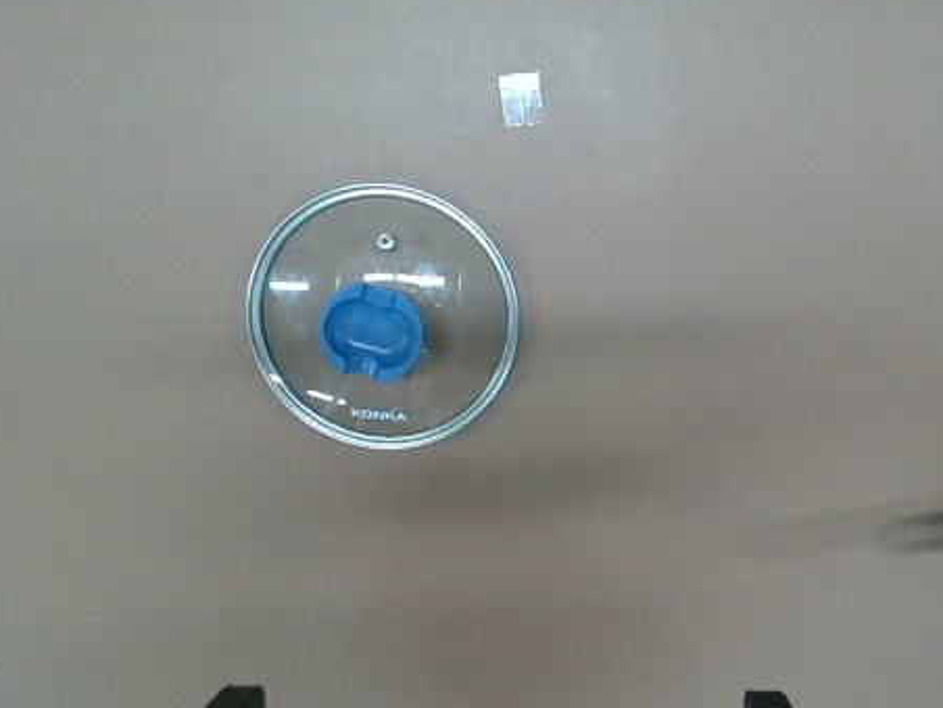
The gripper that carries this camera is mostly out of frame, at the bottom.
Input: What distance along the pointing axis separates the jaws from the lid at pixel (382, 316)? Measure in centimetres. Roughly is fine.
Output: Something like 32 cm.
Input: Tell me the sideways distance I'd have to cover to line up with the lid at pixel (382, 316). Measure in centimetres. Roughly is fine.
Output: Probably 9 cm to the left.
